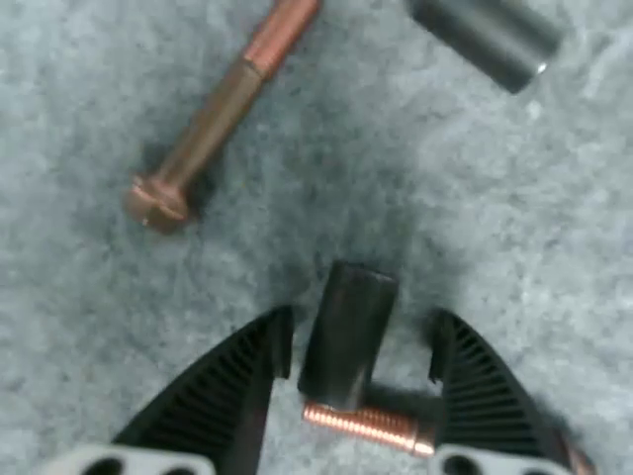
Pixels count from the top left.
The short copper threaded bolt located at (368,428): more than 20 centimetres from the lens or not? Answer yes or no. No
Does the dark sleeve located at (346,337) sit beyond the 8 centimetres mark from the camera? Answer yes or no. Yes
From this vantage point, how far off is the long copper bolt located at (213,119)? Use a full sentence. The long copper bolt located at (213,119) is at a depth of 11.1 centimetres.
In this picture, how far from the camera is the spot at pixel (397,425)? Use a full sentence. The distance from the camera to the spot at pixel (397,425) is 11.5 centimetres.
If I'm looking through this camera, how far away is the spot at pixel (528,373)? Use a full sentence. The camera sees the spot at pixel (528,373) at a depth of 11.8 centimetres.
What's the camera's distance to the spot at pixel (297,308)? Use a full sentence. The distance between the camera and the spot at pixel (297,308) comes out to 11.9 centimetres.
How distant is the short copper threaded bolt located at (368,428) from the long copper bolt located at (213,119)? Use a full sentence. The straight-line distance between the long copper bolt located at (213,119) and the short copper threaded bolt located at (368,428) is 8.7 centimetres.
